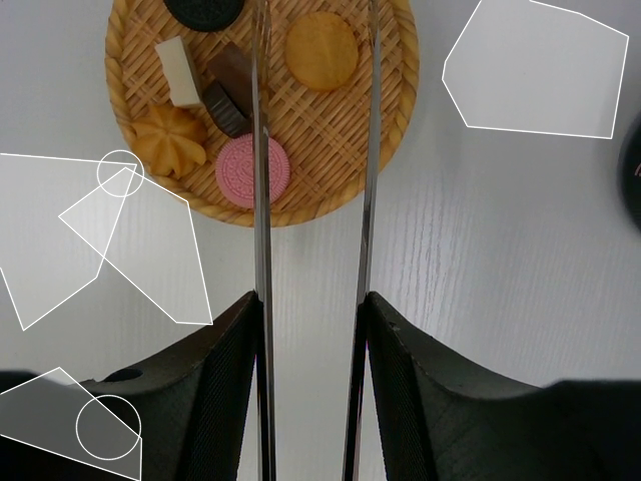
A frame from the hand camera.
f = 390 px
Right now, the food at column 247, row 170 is 4 inches from the gripper tips.
